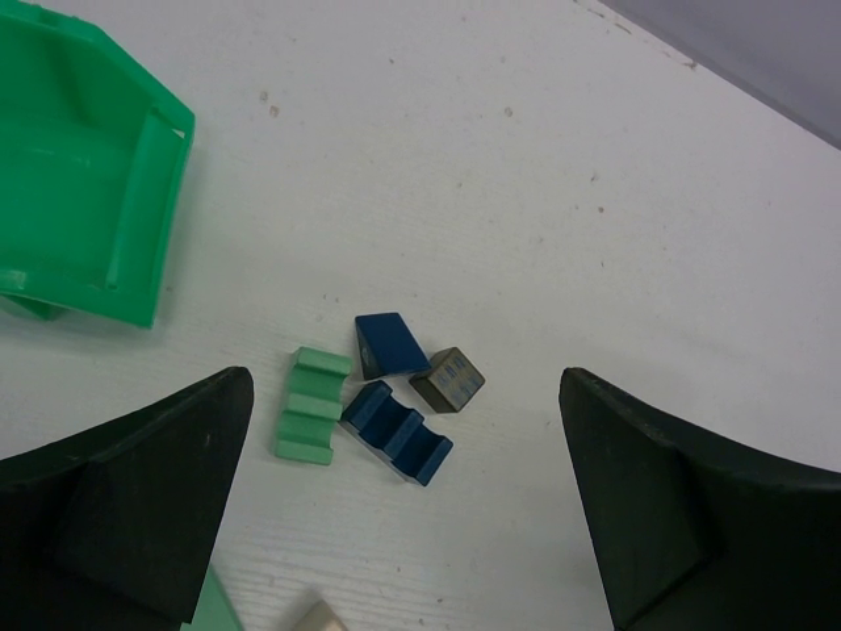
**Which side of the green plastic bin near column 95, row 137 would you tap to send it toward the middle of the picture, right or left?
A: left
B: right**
A

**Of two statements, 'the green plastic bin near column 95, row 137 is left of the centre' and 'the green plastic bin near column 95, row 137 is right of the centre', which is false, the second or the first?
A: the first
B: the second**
B

